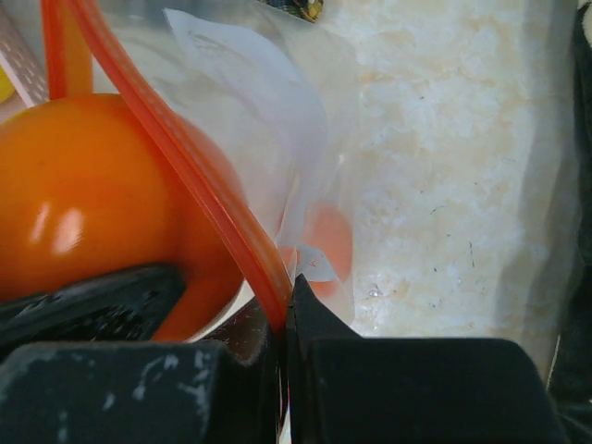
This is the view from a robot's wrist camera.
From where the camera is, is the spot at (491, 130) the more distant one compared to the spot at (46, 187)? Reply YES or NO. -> YES
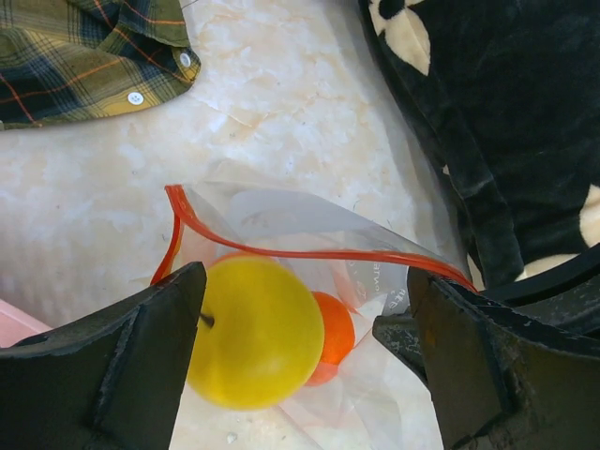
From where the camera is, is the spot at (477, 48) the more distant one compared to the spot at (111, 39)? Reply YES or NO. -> YES
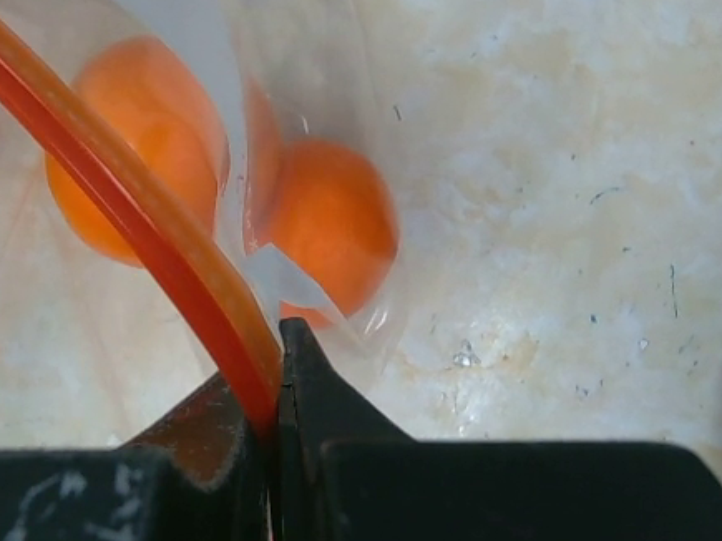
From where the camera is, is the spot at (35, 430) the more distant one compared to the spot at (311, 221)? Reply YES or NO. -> YES
